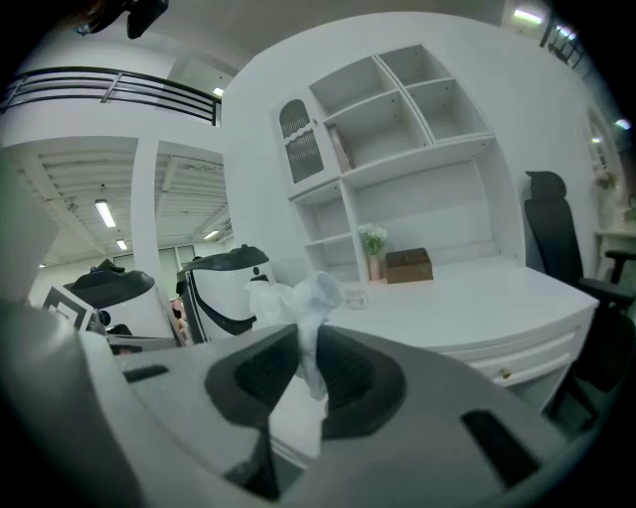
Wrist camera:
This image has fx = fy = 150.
The z-distance from the camera to point 308,217 is 0.84 metres.
In this image, the depth of point 297,196 is roughly 0.74 metres.
In this image, the depth of point 421,298 is roughly 0.41 metres.
Of point 397,137 and point 240,206, the one with the larger depth is point 240,206.
Relative to the camera, point 372,253 sits at a depth of 0.70 metres.
Point 297,196 and point 240,206 are 0.92 metres apart.
The picture puts point 286,219 at a depth of 1.11 metres.
